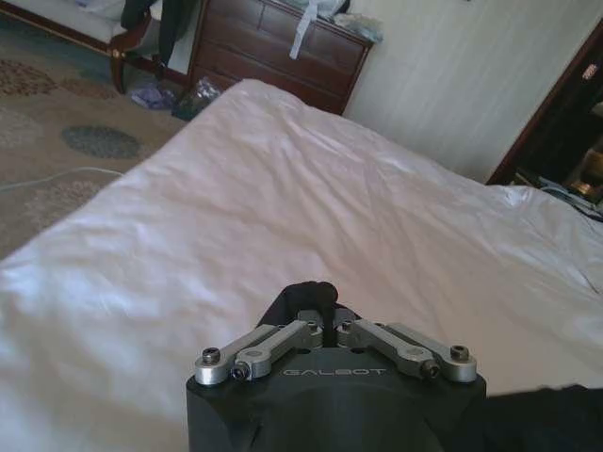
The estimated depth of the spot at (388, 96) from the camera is 10.4 ft.
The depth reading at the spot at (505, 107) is 10.4 ft.
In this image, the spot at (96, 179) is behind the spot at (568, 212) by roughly 1.2 ft.
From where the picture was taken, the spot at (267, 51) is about 8.5 ft away.
